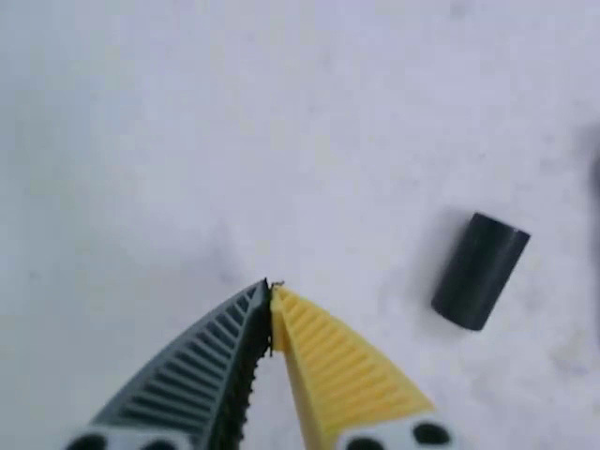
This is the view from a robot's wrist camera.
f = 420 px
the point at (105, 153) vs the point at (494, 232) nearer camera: The point at (494, 232).
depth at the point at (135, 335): 0.184 m.
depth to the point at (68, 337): 0.190 m.
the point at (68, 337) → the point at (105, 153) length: 0.084 m.
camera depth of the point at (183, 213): 0.174 m.
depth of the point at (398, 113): 0.155 m.
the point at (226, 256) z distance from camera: 0.173 m.
